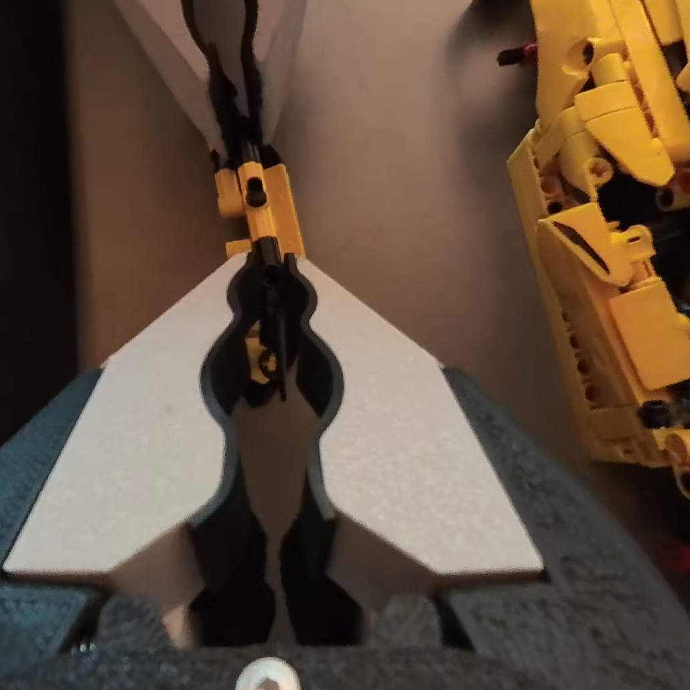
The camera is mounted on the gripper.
depth reading for the grey tabletop at [400, 41] ... 20.1 centimetres
the spot at [92, 613] → the grey tabletop at [400, 41] length ... 20.8 centimetres
camera depth of the spot at [92, 613] ... 5.9 centimetres
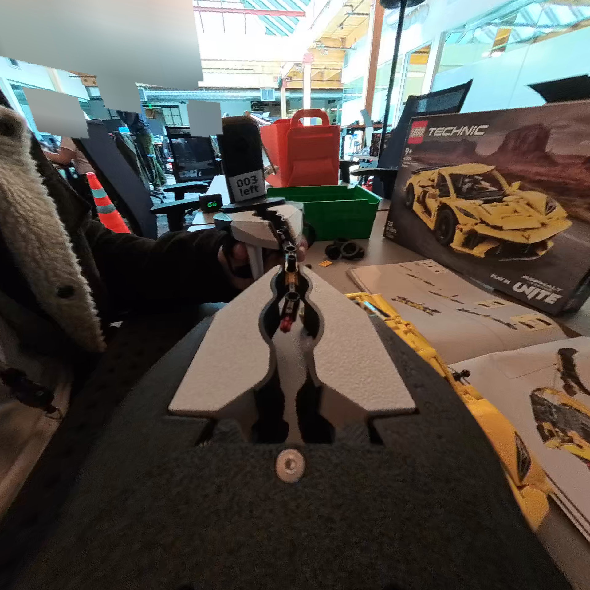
depth reading for the spot at [6, 171] ... 21.4 centimetres
the spot at [203, 402] → the knobbly yellow car at [415, 338] length ... 22.4 centimetres
camera depth of the knobbly yellow car at [415, 338] ... 24.0 centimetres
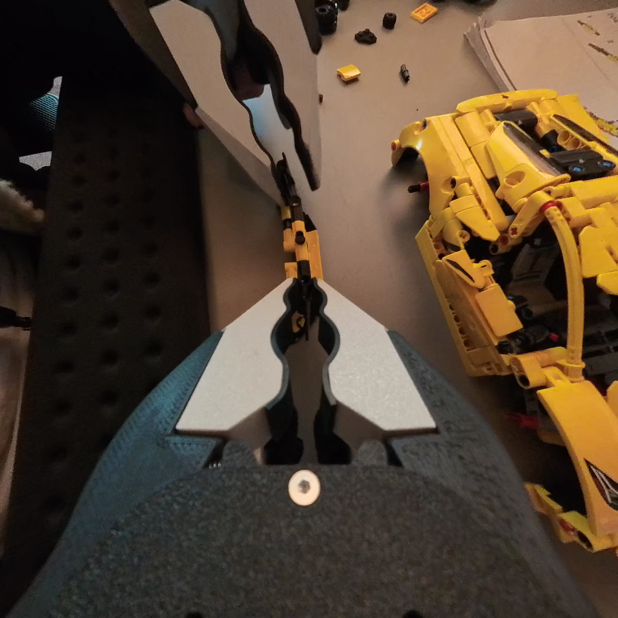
depth reading for the small assembly at [299, 244] ... 15.2 centimetres
the spot at [481, 559] → the small assembly at [299, 244] length ... 13.9 centimetres
camera depth of the spot at [155, 192] ... 17.9 centimetres
